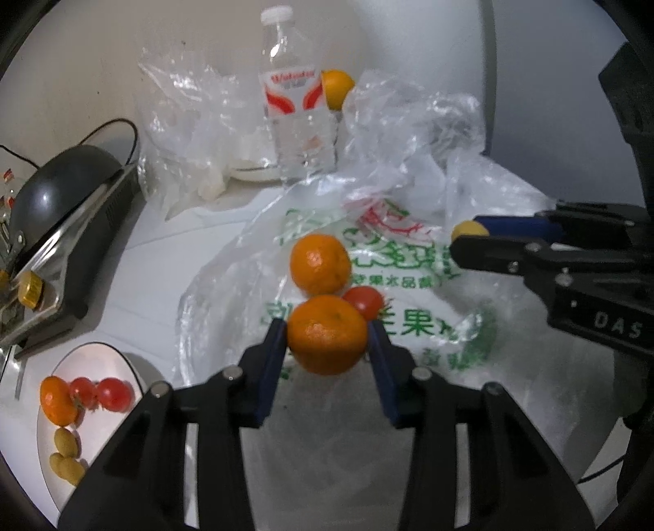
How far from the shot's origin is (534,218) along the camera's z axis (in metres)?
0.10

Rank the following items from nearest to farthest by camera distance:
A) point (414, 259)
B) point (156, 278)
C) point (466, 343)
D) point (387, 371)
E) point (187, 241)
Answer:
point (387, 371), point (466, 343), point (414, 259), point (156, 278), point (187, 241)

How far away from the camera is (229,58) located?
36.1 cm

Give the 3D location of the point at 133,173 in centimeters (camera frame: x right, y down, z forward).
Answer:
(-37.8, -17.9, 36.3)

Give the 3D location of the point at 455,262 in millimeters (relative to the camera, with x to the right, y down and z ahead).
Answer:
(69, -1, 121)

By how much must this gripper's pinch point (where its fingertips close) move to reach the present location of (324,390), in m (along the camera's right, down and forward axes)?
(0.000, 0.040, 0.004)

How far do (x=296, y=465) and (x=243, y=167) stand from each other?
326 mm

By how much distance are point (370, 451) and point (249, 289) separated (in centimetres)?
13.2

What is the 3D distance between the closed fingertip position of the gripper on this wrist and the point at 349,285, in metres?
0.06

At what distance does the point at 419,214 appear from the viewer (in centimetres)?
20.0

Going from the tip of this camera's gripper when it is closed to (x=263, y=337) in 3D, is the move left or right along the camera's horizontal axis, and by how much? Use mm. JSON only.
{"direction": "left", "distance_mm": 41}

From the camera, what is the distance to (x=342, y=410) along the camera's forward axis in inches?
4.89

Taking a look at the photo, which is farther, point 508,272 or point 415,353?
point 415,353

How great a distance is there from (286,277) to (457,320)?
0.423ft

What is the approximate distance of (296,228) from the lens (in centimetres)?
20.0

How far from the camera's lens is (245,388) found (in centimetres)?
7.2

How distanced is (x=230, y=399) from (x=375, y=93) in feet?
0.80

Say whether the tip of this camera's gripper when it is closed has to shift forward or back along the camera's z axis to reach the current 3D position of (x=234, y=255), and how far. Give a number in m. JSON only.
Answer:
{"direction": "forward", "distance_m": 0.037}

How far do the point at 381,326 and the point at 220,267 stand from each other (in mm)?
108

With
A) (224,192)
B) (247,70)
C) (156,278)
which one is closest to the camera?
(156,278)

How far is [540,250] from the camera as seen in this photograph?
7.4 centimetres

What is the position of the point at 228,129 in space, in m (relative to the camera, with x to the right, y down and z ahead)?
(-0.103, -0.144, 0.226)

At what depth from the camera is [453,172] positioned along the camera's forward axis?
18.7 centimetres

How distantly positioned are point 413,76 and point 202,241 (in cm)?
63.6

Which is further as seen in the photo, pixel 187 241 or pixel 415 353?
pixel 187 241

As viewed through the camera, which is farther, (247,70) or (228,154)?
(247,70)

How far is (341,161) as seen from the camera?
21.2 centimetres
